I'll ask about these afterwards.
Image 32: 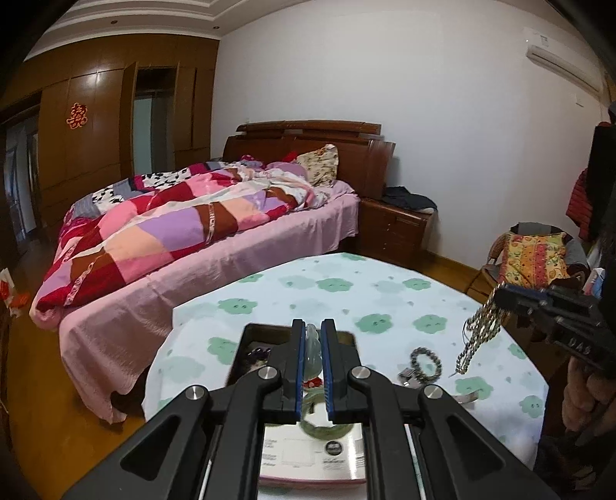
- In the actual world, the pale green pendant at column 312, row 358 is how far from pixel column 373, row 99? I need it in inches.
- 86.5 in
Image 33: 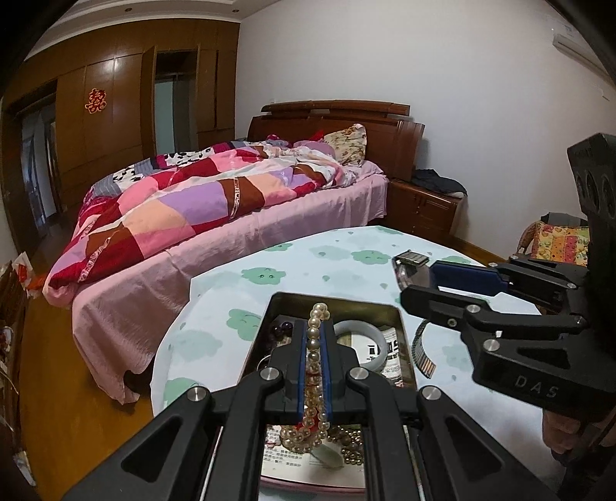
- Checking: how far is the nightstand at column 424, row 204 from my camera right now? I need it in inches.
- 57.4 in
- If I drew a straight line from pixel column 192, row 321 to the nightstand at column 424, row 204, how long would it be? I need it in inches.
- 62.5 in
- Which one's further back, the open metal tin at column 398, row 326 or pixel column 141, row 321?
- pixel column 141, row 321
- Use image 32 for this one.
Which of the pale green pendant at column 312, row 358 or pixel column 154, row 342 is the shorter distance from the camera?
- the pale green pendant at column 312, row 358
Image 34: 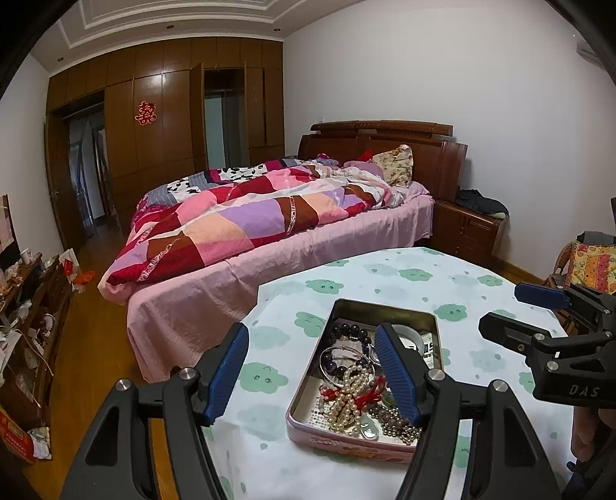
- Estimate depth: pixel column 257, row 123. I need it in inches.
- 115.0 in
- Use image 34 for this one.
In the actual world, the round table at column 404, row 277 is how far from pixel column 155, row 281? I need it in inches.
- 30.0 in
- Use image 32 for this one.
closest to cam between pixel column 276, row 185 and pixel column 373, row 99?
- pixel column 276, row 185
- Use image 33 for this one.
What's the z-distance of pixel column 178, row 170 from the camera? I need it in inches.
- 37.2 in
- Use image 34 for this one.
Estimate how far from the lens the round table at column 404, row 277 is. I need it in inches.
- 17.5 in
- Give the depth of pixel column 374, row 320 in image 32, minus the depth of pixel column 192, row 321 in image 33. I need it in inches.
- 4.7 in
